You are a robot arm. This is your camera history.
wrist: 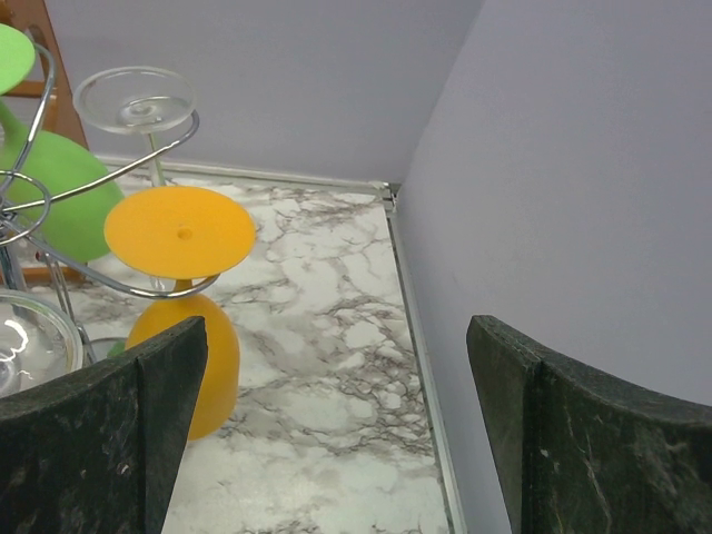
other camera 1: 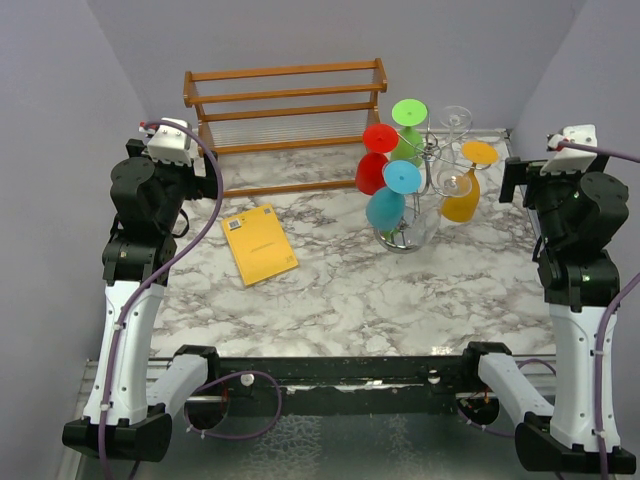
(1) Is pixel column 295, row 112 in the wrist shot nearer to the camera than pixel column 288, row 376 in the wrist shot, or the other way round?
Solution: pixel column 288, row 376 in the wrist shot
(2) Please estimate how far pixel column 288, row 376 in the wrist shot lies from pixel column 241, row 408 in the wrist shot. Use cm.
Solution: 6.8
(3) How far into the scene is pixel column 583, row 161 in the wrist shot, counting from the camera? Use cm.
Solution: 39.4
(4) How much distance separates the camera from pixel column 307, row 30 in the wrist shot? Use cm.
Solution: 56.7
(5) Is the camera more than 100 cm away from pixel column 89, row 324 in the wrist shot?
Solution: no
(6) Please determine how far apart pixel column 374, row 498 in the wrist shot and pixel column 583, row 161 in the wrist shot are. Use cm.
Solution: 41.5
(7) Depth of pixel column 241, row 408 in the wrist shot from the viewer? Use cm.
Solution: 51.1
